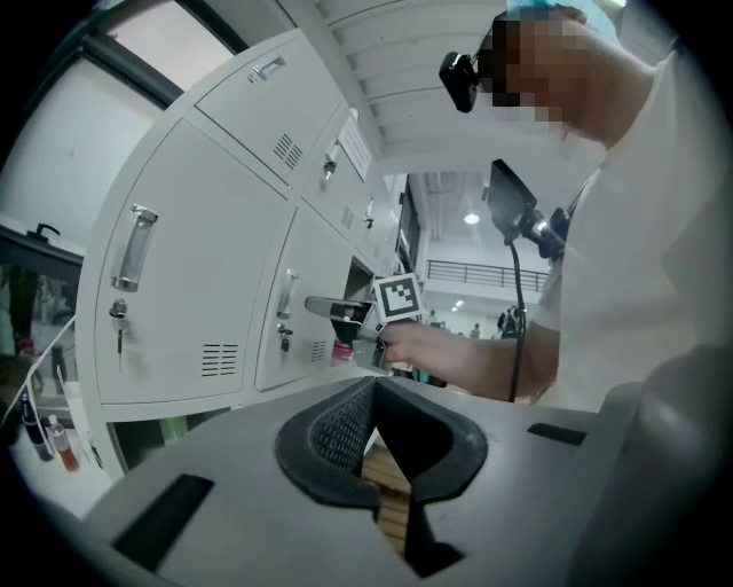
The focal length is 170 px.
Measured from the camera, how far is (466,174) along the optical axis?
361.6 centimetres

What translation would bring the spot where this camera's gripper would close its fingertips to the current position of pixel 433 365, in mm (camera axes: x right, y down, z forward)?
(88, 59, 138)

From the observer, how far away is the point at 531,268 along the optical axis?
4735 mm

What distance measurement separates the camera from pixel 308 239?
420mm

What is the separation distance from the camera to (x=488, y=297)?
5.23 m

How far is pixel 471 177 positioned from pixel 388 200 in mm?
4415

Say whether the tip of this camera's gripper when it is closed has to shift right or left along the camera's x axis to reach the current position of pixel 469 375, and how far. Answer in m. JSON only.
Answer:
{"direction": "right", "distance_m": 0.141}

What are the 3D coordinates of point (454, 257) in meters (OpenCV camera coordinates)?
(2.929, -1.253, 5.757)

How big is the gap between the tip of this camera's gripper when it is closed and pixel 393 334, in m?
0.15

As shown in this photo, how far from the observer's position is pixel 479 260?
543.5 cm

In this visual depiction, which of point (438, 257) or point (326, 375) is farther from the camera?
point (438, 257)

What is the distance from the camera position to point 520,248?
493.7 cm

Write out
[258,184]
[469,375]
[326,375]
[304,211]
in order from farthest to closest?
[326,375]
[304,211]
[258,184]
[469,375]

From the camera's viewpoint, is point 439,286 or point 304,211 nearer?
point 304,211

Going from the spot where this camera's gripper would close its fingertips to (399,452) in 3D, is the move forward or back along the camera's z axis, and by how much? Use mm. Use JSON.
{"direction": "back", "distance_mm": 34}

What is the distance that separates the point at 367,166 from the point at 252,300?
676 millimetres

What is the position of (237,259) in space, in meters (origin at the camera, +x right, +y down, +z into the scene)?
(-0.240, -0.059, 0.263)

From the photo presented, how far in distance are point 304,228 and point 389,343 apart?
33.7 centimetres

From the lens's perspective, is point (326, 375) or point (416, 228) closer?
point (326, 375)

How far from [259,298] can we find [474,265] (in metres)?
6.50

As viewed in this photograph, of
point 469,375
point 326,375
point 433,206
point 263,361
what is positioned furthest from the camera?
point 433,206

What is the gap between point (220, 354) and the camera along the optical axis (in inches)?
9.59

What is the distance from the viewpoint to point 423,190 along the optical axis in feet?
13.83

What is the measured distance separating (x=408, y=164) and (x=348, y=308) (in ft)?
5.89

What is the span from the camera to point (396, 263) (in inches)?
65.39

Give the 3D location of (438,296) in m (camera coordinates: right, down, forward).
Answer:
(2.320, 0.129, 5.824)

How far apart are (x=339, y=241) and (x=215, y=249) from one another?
37.3 centimetres
